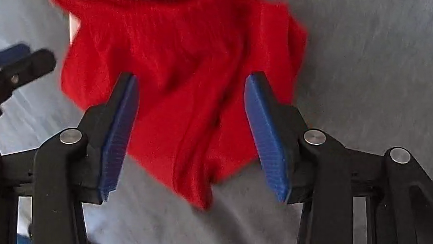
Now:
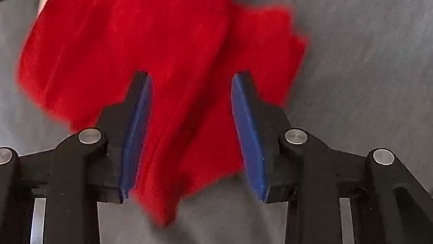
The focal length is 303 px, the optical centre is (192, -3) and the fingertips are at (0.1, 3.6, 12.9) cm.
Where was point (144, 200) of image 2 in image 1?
[180, 187]
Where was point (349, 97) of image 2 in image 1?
[359, 78]
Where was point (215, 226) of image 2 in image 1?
[248, 206]
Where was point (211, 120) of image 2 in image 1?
[231, 113]
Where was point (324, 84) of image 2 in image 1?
[334, 66]
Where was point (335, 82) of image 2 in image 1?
[344, 64]
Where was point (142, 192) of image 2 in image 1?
[176, 179]
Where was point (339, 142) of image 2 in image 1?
[352, 126]
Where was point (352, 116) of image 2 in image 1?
[364, 97]
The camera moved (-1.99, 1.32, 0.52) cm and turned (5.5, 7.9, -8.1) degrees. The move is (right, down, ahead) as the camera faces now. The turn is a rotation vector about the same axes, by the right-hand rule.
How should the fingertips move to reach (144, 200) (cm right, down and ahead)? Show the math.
Match in image 1: (180, 187)
Lens distortion: significant, but it mostly cancels in the depth
With the camera's turn undone = (180, 187) rotated by (-5.5, -7.9, 8.1) degrees = (104, 228)
Parallax in x = 104 - 144 = -40 px
Pixels from centre = 104 - 192 = -88 px
Depth = (focal length * move right - pixels from centre * move ahead) / parallax = (303 * (-1.99) - (-88) * 0.52) / (-40) = (-602.97 - (-45.76)) / (-40) = -557.21 / (-40) = 13.9 cm
Right of the camera ~ -2.6 cm
Down from the camera ~ 11.2 cm
Offset = (right, down, depth) - fingertips = (-2.6, 11.2, 13.9) - (0.1, 3.6, 12.9) = (-2.7, 7.6, 1.0) cm
Is that point where the fingertips would close? no
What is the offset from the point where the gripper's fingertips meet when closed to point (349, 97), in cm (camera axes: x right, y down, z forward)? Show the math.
Match in image 1: (359, 78)
Lens distortion: significant, but it mostly cancels in the depth
With the camera's turn undone = (359, 78) rotated by (-5.5, -7.9, 8.1) degrees = (298, 124)
Parallax in x = 298 - 349 = -51 px
Pixels from centre = 298 - 192 = 106 px
Depth = (focal length * move right - pixels from centre * move ahead) / parallax = (303 * (-1.99) - 106 * 0.52) / (-51) = (-602.97 - 55.12) / (-51) = -658.09 / (-51) = 12.9 cm
Right of the camera ~ 7.7 cm
Down from the camera ~ 4.9 cm
Offset = (right, down, depth) - fingertips = (7.7, 4.9, 12.9) - (0.1, 3.6, 12.9) = (7.6, 1.3, 0.0) cm
Is that point where the fingertips would close? no
